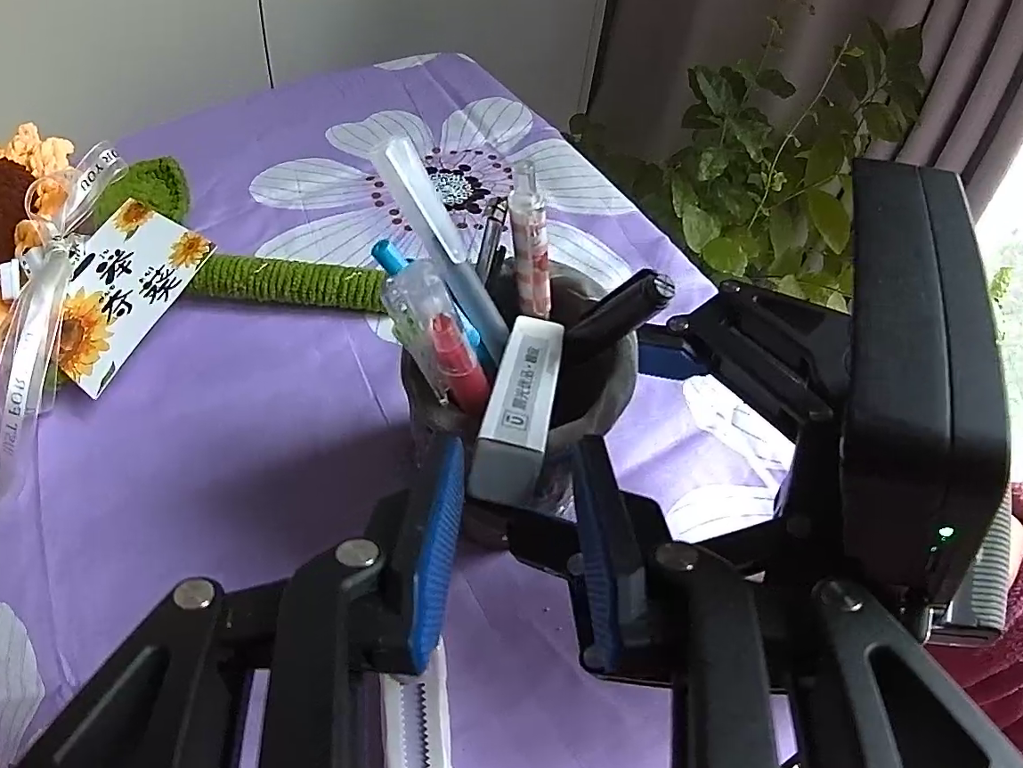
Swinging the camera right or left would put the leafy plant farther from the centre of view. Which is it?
left
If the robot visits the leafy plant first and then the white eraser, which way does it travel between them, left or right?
left
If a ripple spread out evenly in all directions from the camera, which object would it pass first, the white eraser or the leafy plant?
the white eraser
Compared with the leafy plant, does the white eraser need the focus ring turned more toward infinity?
no
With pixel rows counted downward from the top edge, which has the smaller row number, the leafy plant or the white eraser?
the leafy plant
